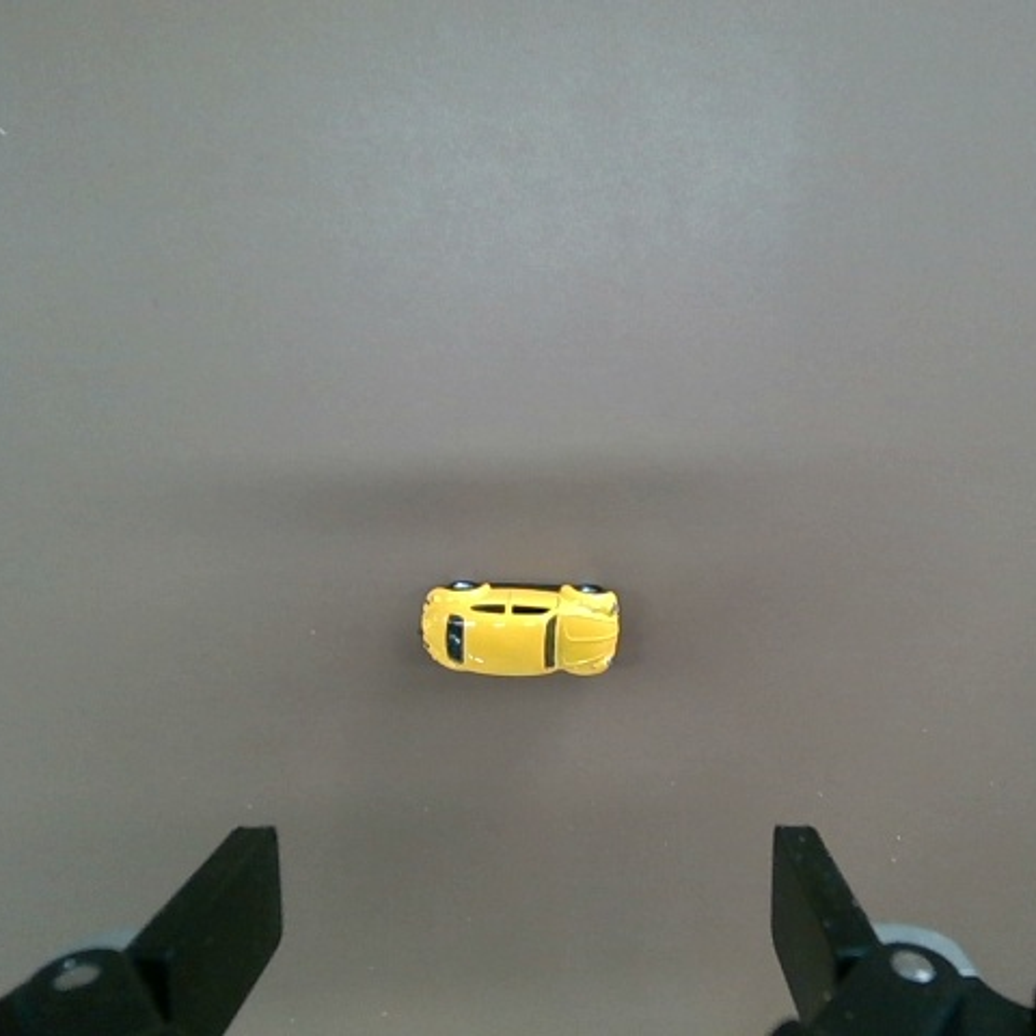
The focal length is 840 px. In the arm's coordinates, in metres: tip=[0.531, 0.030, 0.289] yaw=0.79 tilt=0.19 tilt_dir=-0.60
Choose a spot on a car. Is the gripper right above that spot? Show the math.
Car: at (521, 631)
Going straight down, the gripper lands at: (540, 494)
Gap right in the image: about -0.012 m
Gap up in the image: about -0.058 m
Image right, in the arm's axes = (cos(yaw), sin(yaw)) = (cos(0.79), sin(0.79)) = (0.704, 0.710)
Image up, in the arm's axes = (-sin(yaw), cos(yaw)) = (-0.710, 0.704)
Move = gap right * image right + gap up * image up = -0.012 * (0.704, 0.710) + (-0.058) * (-0.710, 0.704) = (0.033, -0.049) m
Goal = tip + move = (0.531, 0.030) + (0.033, -0.049) = (0.564, -0.019) m
Length of the move = sqrt(0.033^2 + (-0.049)^2) = 0.059 m
Lined up (within 0.02 m)? 0.059 >= 0.02, so no
